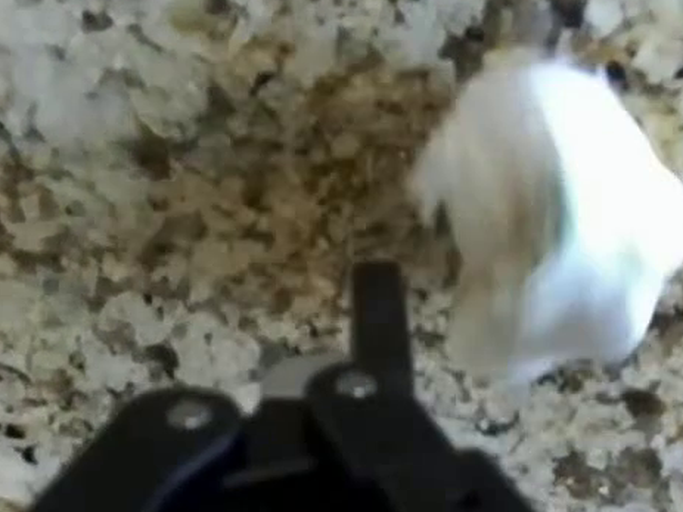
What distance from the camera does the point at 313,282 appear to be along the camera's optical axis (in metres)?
0.22

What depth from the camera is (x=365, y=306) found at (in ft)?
0.49

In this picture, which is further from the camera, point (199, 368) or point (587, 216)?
point (199, 368)

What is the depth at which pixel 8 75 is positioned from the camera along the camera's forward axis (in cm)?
20.5

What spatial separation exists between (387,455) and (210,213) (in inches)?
4.55

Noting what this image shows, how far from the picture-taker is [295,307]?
222 millimetres

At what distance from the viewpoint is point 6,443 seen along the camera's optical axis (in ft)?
0.81

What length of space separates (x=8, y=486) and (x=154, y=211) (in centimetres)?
8.2

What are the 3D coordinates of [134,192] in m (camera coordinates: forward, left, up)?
(0.213, 0.040, 0.013)

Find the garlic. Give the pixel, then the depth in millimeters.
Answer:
(587, 219), 157 millimeters

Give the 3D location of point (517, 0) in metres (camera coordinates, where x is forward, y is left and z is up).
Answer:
(0.188, -0.031, 0.045)

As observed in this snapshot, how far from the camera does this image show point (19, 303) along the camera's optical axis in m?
0.23

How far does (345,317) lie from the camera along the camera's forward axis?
22.2cm

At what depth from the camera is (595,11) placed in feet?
0.62

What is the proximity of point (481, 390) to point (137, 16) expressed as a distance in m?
0.10

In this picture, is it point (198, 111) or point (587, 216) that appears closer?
point (587, 216)

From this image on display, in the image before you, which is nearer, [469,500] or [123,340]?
[469,500]

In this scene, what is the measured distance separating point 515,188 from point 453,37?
47mm
